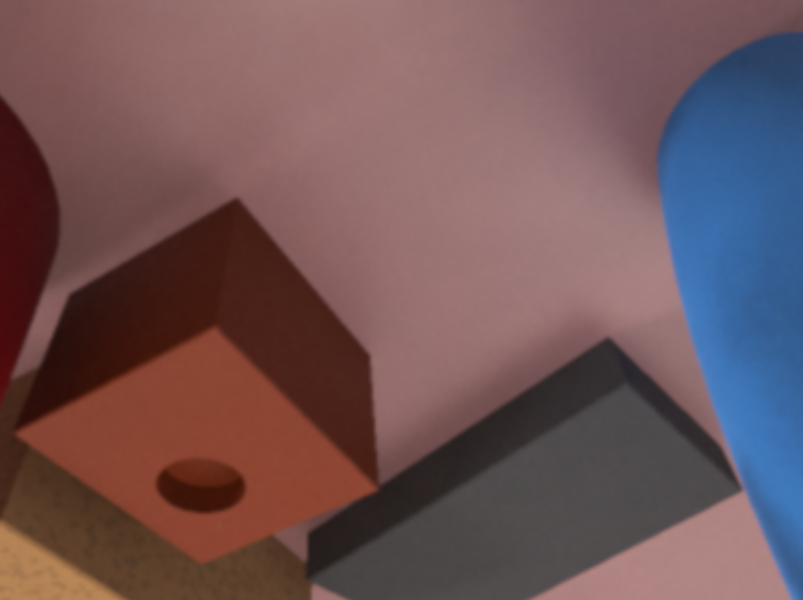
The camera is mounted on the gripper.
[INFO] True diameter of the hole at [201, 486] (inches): 0.9
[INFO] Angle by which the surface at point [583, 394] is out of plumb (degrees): 1
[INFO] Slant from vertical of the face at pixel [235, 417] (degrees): 90
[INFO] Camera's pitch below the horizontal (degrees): 52
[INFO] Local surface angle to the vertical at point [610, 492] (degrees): 90
